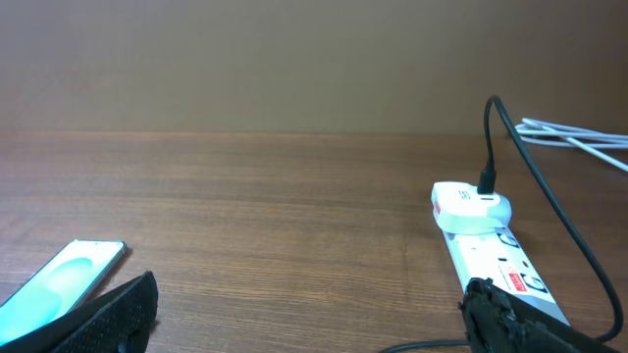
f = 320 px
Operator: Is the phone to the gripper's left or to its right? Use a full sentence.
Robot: To line up with the phone, the gripper must shift left.
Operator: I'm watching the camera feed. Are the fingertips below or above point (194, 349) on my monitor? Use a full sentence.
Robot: In the image, the fingertips are above point (194, 349).
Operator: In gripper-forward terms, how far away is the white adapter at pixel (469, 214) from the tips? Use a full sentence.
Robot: Along the tool axis, the white adapter at pixel (469, 214) sits beyond the tool tip by 20.0 centimetres.
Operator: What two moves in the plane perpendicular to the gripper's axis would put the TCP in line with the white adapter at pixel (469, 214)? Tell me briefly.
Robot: Go 15.6 centimetres to the right and 9.4 centimetres down.
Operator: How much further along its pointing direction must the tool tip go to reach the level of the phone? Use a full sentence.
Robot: The axial distance from the jaws to the phone is 15.2 centimetres.
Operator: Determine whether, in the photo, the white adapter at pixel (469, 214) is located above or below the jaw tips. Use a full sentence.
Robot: In the photo, the white adapter at pixel (469, 214) is above the jaw tips.
